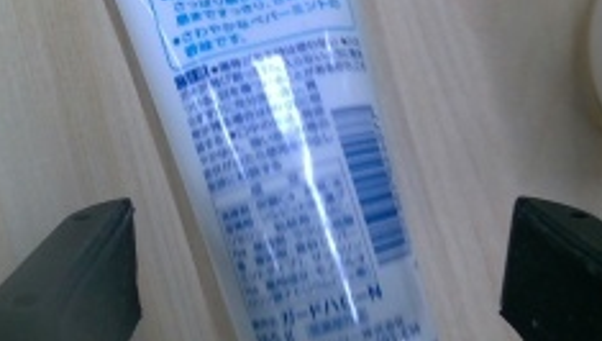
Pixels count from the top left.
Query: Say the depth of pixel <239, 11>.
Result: The depth is 13 cm.
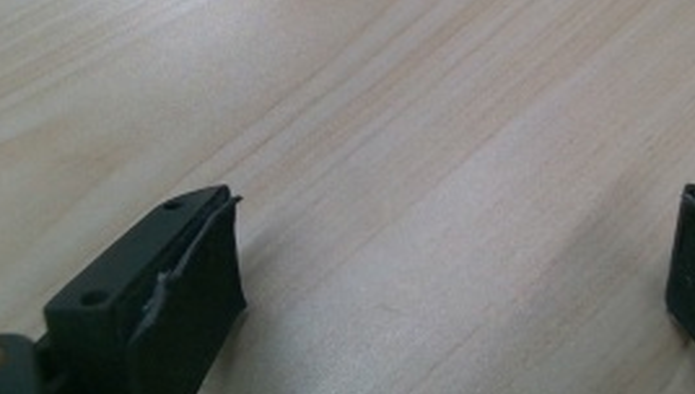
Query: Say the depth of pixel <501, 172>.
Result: The depth is 12 cm.
